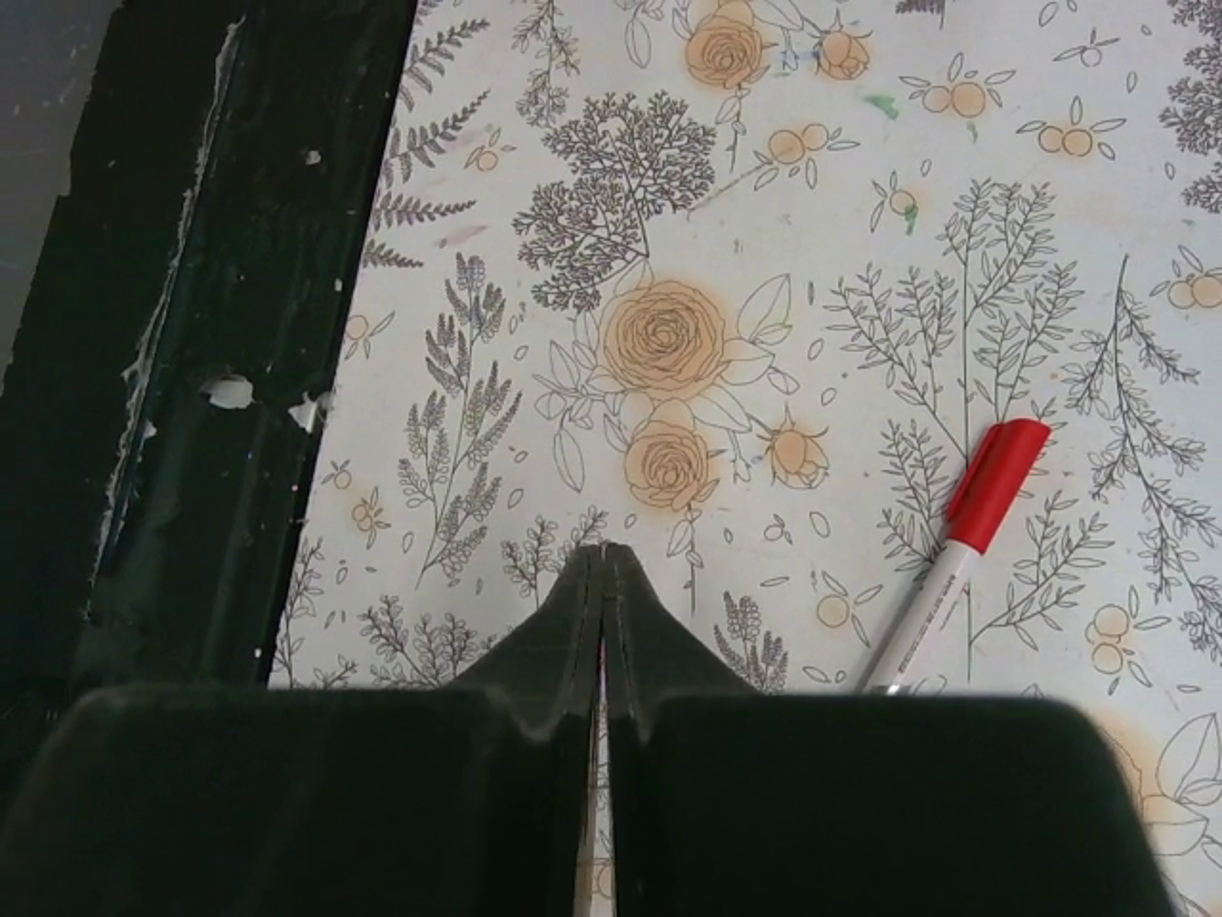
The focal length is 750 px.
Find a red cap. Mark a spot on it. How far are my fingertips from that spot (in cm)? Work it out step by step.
Where the fingertips would meet: at (604, 563), depth ≈ 14.9 cm
Red cap: at (1012, 444), depth ≈ 21.2 cm
Forward = object depth - fingertip depth = 21.2 - 14.9 = 6.3 cm
Right of the fingertips ≈ 11.5 cm
Down from the fingertips ≈ -2.6 cm
Straight-line distance = sqrt(forward^2 + right^2 + down^2) = sqrt(6.3^2 + 11.5^2 + (-2.6)^2) = 13.4 cm
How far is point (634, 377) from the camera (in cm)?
23.8
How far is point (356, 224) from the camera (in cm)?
26.3
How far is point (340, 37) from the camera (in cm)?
27.8
